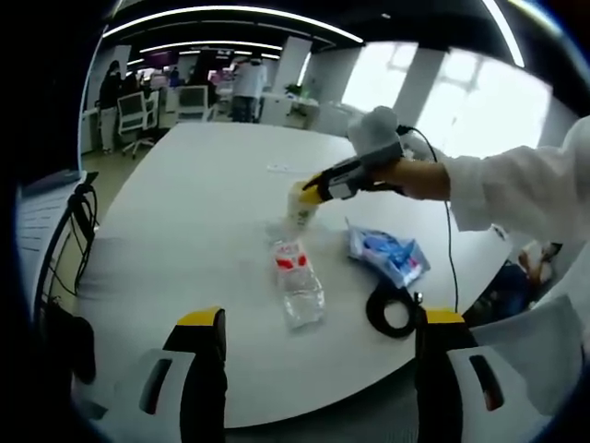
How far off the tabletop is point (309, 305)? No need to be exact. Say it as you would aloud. Three centimetres.
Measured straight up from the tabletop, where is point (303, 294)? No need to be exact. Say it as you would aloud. Four centimetres.
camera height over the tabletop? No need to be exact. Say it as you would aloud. Twenty-seven centimetres.
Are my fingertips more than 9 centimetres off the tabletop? Yes.
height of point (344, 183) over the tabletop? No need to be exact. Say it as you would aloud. Fifteen centimetres.
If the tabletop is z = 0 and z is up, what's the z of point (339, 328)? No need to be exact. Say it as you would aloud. Zero centimetres.
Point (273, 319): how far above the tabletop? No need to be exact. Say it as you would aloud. Zero centimetres.
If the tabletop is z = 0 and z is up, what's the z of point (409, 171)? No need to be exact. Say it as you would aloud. Twenty-one centimetres.
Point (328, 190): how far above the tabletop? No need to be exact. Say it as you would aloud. Thirteen centimetres.
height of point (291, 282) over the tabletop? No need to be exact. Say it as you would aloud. Four centimetres.
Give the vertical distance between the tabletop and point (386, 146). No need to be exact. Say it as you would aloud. Twenty-three centimetres.
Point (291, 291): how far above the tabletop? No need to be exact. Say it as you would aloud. Four centimetres.
